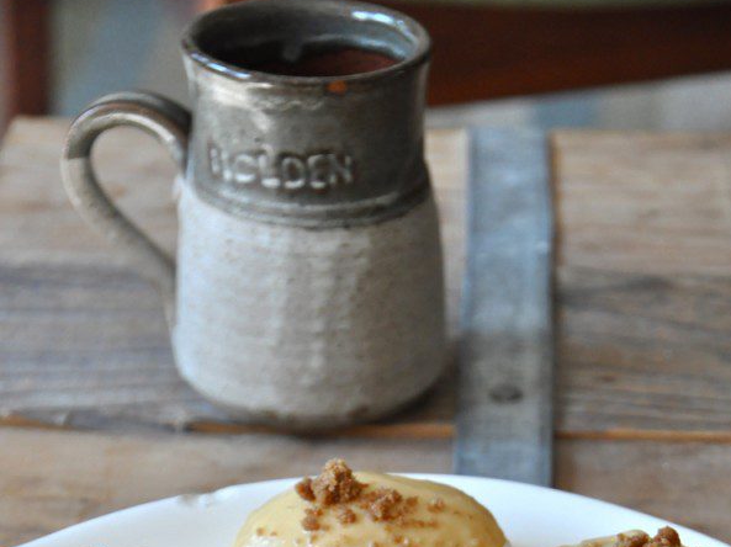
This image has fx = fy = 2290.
Estimate the ceramic mug near [290, 210]'s real width, not how big it looks in the image. Answer in millimetres. A rough figure will do. Answer in a sentence. I'd estimate 99 mm.
Estimate the mug handle's real width, not how big it looks in the image. Answer in millimetres. A rough figure will do. Answer in a sentence. I'd estimate 36 mm.
Where along the depth axis is the mug handle, counting from the camera, in millimetres? A rough figure will do. Answer in a sentence. The camera is 688 mm from the mug handle.
Between the ceramic mug near [290, 210] and the mug rim near [307, 5], how far is it, in millimetres? A rough figure will do. Answer in a sentence. It comes to 64 mm.
How long is the mug handle from one end to the other, in millimetres? A rough figure will do. Answer in a sentence. It's 67 mm long.
